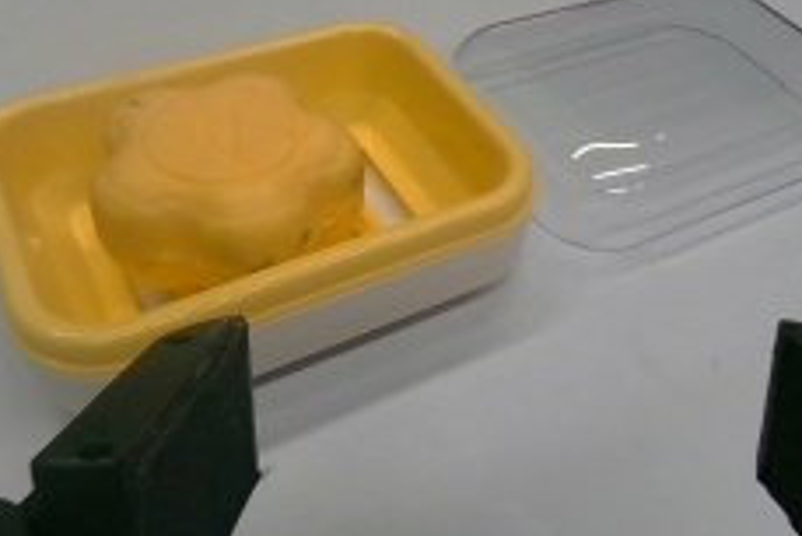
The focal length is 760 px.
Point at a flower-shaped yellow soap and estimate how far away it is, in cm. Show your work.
Position in the image: (225, 190)
Edges: (95, 217), (348, 133)
Apparent span = sqrt((348 - 95)^2 + (217 - 133)^2) = 267 px
Real span: about 6.1 cm
Depth = focal length * real span / apparent span = 760 * 6.1 / 267 = 17.4 cm
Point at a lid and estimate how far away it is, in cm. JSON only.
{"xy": [674, 99], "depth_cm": 28.1}
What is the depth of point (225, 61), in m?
0.214
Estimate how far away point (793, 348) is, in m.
0.090
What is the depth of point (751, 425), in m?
0.194
